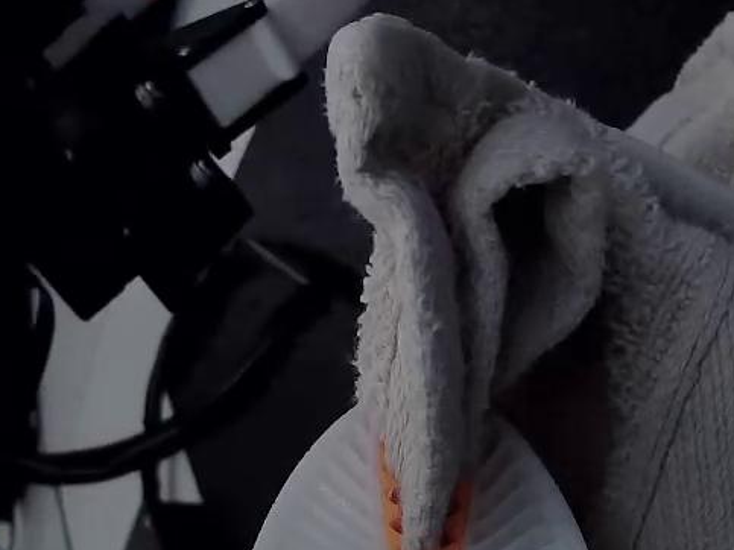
Prompt: does the camera sit more than 10 centimeters from the point at <596, 69>
Response: Yes.

Prompt: Camera-wise, the point at <230, 117> or the point at <344, 234>, which is closer? Use a full sentence.
Response: Of the point at <230, 117> and the point at <344, 234>, the lower depth value goes to the point at <230, 117>.

Prompt: Which one is less deep in the scene, the point at <315, 161> or the point at <175, 37>? Use a full sentence.
Response: From the camera's viewpoint, the closer of the point at <315, 161> and the point at <175, 37> is the point at <175, 37>.

Prompt: what's the gap in depth from the point at <670, 97> to the point at <680, 23>
Use a full sentence.
Response: The point at <680, 23> is more remote from the camera than the point at <670, 97> by 5.0 centimeters.

